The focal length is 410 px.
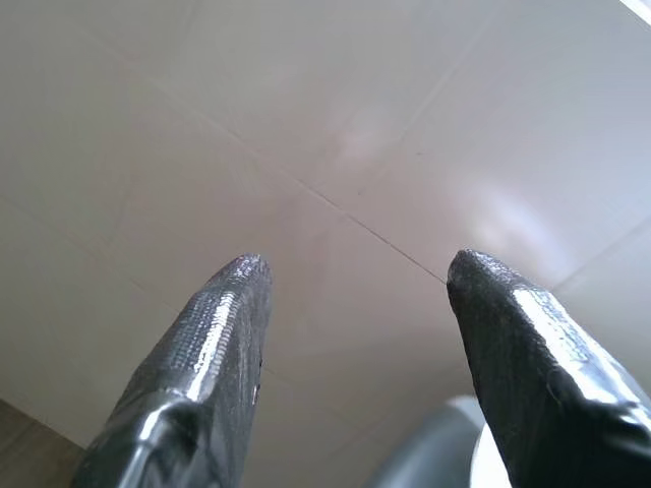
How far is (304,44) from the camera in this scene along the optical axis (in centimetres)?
34.0

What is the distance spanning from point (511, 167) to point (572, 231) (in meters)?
0.082

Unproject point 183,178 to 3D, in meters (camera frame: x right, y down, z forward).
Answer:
(-0.151, -0.064, 0.442)

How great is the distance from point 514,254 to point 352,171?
0.170 meters

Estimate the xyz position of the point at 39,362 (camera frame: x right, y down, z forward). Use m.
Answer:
(-0.573, 0.249, 0.831)

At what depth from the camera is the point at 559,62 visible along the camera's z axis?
0.300 meters

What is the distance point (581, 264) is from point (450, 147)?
6.42 inches

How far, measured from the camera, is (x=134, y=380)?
0.061 metres

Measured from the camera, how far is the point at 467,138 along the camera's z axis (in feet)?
1.128

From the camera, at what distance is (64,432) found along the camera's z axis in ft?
2.793

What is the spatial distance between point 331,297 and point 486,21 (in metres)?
0.301

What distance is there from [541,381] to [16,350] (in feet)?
3.372

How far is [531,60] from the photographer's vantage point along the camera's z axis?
304 mm

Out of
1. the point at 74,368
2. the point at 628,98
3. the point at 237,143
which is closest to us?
the point at 628,98

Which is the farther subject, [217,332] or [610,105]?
[610,105]

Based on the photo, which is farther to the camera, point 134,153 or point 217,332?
point 134,153

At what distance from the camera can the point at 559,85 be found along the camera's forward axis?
1.009 ft

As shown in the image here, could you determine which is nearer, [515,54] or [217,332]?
[217,332]

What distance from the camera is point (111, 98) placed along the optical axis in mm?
418

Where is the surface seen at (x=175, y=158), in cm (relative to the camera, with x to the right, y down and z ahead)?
(-15.6, -8.4, 43.3)

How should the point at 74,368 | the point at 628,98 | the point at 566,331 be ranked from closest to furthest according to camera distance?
1. the point at 566,331
2. the point at 628,98
3. the point at 74,368

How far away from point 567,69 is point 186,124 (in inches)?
13.02

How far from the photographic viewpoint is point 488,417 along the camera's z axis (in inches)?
3.18
